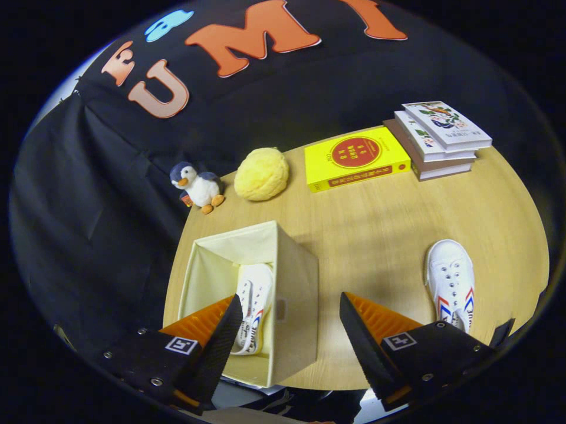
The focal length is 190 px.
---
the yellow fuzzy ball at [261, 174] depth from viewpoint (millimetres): 500
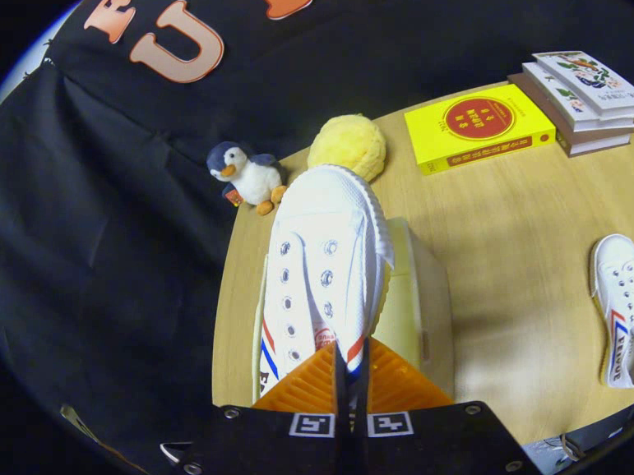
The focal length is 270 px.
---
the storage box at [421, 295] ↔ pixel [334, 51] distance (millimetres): 661
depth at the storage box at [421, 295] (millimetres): 212
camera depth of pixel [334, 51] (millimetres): 516
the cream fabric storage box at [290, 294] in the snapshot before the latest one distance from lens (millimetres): 243
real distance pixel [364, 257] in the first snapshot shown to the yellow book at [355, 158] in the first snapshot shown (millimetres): 290
